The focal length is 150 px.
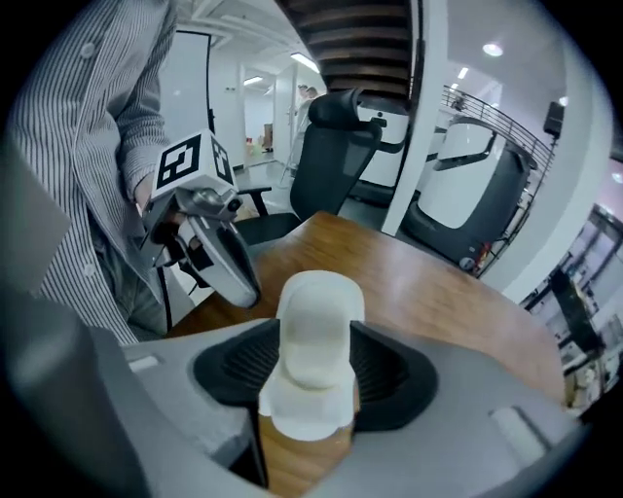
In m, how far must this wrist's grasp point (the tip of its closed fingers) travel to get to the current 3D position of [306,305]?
0.012

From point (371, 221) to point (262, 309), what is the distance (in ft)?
4.267

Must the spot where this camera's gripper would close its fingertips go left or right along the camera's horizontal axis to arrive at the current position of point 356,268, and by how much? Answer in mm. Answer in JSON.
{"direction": "right", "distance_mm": 86}

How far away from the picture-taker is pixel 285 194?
1711mm

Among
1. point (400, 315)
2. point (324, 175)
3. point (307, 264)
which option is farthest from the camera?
point (324, 175)

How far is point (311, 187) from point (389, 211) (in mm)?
560

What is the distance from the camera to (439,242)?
3.093ft

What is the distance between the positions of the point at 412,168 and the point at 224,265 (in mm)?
959

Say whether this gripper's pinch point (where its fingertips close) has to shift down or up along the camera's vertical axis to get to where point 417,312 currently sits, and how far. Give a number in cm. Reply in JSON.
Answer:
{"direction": "down", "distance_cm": 4.9}

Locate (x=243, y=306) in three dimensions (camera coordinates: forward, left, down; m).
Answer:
(0.136, 0.070, 0.060)

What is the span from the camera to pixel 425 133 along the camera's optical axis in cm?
52.9

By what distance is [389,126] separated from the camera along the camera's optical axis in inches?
40.20

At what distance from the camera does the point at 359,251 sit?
288 millimetres

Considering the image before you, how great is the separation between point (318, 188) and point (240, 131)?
3.067m

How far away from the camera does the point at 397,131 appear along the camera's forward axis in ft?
3.427

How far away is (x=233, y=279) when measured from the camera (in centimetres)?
12.4

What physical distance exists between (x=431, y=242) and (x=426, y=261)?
995mm

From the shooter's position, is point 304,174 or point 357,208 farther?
point 357,208

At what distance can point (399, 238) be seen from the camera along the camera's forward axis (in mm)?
1073

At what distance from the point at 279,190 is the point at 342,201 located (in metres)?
1.466

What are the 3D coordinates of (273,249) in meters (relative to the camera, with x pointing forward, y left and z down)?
(0.276, 0.075, 0.003)

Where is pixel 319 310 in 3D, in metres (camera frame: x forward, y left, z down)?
(0.115, -0.006, 0.052)

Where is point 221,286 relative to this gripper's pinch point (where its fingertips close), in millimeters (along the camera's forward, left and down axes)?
(19, 80, -16)

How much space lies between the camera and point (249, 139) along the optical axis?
3084 millimetres

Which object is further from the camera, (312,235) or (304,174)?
(304,174)

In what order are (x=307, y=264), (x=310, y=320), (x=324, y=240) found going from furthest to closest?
(x=324, y=240) > (x=307, y=264) > (x=310, y=320)
